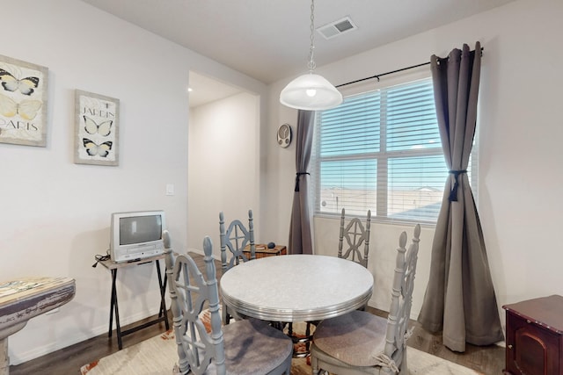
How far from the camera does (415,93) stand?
8.91ft

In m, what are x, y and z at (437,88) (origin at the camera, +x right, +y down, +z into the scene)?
(1.38, -0.88, 2.39)

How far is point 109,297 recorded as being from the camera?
241cm

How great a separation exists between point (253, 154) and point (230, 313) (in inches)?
97.5

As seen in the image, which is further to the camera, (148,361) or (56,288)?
(148,361)

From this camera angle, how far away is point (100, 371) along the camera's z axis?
185cm

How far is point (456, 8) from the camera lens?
2.23m

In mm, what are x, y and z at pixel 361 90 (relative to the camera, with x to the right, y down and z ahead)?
(898, -1091, 3051)

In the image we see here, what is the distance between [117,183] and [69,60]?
105 centimetres

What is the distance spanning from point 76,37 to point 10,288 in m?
1.91

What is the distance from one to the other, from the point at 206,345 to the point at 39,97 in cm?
217

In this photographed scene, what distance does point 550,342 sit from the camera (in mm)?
1527

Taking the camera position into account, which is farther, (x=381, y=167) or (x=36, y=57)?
(x=381, y=167)

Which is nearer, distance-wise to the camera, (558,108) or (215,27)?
(558,108)

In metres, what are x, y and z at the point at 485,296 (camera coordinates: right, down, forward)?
(1.62, 0.87, 2.15)

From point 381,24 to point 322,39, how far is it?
569 mm

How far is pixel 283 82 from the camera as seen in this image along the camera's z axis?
12.5ft

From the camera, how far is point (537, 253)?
6.79 ft

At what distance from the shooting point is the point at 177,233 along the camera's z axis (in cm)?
293

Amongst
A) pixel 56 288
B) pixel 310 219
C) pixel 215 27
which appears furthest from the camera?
pixel 310 219

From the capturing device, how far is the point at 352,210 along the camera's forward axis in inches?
124

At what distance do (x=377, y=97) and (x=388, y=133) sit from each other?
43 cm

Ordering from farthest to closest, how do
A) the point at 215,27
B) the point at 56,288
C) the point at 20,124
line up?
the point at 215,27
the point at 20,124
the point at 56,288
